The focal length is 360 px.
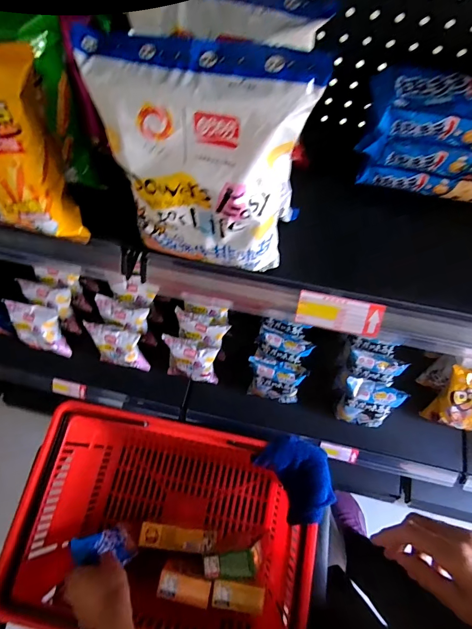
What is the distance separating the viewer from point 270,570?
0.71 metres

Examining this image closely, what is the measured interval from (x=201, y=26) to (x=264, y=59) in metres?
0.09

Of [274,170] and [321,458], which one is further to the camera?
[321,458]

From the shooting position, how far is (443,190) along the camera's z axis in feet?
1.39

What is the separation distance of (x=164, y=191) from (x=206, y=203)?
35 mm

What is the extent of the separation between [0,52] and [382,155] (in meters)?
0.37

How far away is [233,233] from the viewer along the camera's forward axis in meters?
0.34

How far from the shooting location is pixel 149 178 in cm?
29.8

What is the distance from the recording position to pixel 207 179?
0.28m

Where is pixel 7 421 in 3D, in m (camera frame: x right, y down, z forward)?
(-0.820, 0.383, 1.307)

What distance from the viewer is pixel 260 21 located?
274mm

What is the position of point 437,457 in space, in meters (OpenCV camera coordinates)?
(0.500, 0.354, 0.905)

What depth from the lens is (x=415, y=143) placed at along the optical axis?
1.250 ft

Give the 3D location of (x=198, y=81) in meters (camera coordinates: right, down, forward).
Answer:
(-0.025, -0.156, 0.243)

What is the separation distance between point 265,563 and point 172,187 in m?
0.74

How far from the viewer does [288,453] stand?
2.003ft

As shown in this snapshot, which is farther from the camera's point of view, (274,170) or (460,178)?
(460,178)

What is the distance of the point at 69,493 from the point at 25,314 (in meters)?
0.43

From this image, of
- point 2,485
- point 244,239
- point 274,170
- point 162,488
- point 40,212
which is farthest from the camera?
point 2,485

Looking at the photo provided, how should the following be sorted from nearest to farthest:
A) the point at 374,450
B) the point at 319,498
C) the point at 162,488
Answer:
the point at 319,498 < the point at 162,488 < the point at 374,450

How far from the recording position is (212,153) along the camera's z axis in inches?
10.62

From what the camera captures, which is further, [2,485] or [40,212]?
[2,485]

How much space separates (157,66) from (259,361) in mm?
652
